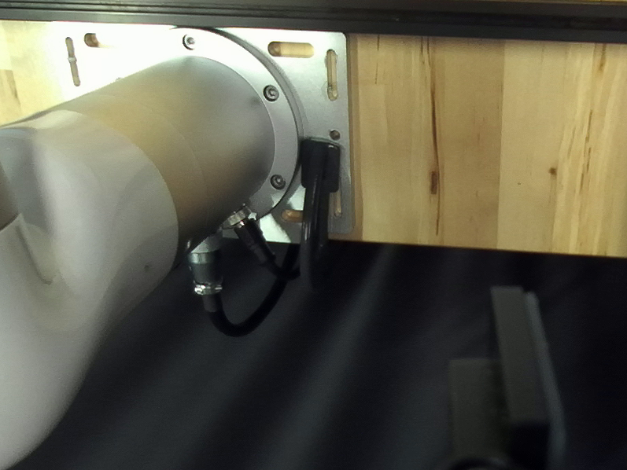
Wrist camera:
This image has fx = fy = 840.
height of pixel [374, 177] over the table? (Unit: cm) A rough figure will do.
roughly 0cm
